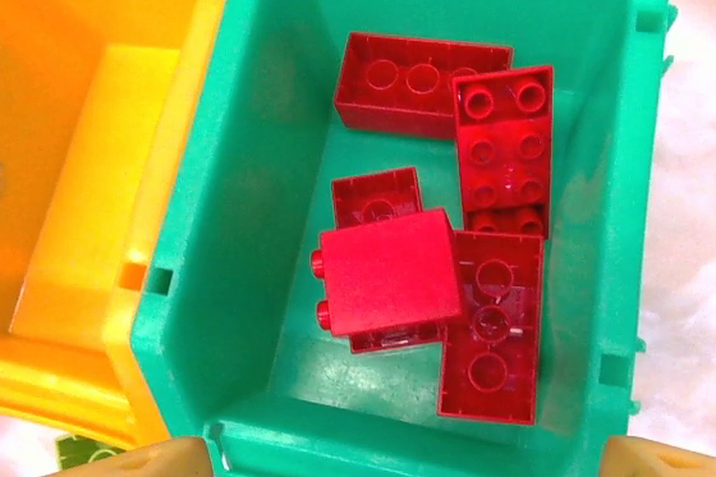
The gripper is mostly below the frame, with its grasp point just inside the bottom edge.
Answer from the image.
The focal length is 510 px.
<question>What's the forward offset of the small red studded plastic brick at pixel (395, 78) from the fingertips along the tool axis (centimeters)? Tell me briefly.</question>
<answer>Estimated 13.5 centimeters.</answer>
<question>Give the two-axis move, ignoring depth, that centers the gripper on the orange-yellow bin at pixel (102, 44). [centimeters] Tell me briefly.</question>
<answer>Approximately 14.2 centimeters to the left and 6.7 centimeters up.</answer>
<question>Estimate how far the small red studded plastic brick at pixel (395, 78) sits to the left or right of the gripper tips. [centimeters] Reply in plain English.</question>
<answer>For the small red studded plastic brick at pixel (395, 78): 0.3 centimeters to the left.</answer>
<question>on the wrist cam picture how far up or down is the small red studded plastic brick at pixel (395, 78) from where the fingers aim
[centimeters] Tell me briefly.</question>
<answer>That's 5.6 centimeters up, gripper frame.</answer>
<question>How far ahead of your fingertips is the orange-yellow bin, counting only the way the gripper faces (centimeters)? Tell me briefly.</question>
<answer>It's 19.1 centimeters.</answer>
